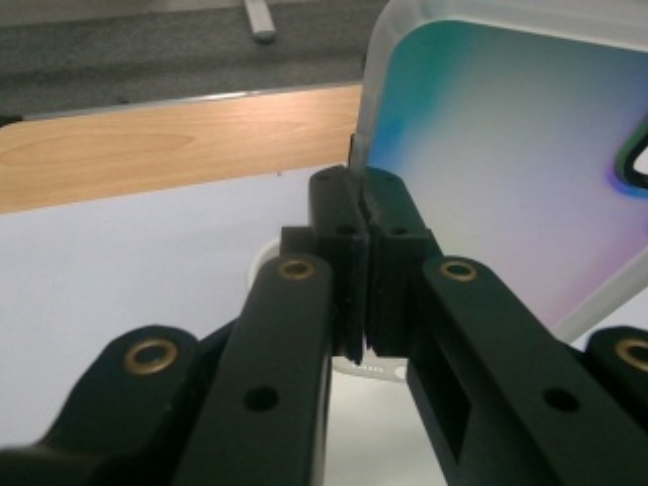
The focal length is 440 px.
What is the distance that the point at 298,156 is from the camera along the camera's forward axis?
35.4 cm

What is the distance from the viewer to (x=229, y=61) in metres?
1.359

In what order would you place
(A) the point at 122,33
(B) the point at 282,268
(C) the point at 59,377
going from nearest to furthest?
(B) the point at 282,268 → (C) the point at 59,377 → (A) the point at 122,33

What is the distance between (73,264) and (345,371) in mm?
173

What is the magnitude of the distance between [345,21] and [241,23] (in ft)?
1.197

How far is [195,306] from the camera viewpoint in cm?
25.9

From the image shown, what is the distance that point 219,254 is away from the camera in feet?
0.915

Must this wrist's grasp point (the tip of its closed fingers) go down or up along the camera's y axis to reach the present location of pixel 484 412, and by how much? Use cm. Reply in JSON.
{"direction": "down", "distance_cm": 2.7}

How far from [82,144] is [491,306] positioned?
346 mm

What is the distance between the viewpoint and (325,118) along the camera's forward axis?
14.87 inches

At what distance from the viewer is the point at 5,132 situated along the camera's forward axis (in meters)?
0.330

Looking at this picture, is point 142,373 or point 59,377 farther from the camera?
point 59,377

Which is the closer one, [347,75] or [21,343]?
[21,343]

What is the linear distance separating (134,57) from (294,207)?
1.260 meters

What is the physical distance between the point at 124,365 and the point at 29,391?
0.700ft

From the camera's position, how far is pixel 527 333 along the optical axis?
6.5 cm

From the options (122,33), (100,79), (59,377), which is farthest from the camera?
(122,33)

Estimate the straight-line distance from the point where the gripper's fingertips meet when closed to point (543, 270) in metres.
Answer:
0.107

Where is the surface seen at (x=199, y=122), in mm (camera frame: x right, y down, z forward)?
(-101, -98, 357)

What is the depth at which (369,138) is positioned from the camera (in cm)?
12.0

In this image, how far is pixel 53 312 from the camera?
24.5 cm

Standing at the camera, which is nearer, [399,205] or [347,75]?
[399,205]

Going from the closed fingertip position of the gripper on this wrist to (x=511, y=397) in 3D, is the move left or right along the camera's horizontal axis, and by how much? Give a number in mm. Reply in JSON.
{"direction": "right", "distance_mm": 19}

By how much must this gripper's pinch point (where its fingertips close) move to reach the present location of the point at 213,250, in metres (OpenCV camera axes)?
(-0.074, 0.009, 0.171)

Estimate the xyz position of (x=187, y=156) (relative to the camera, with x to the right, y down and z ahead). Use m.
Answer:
(-0.106, -0.066, 0.339)

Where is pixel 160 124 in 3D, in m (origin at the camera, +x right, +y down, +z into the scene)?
(-0.130, -0.095, 0.351)

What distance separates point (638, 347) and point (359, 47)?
158.3 centimetres
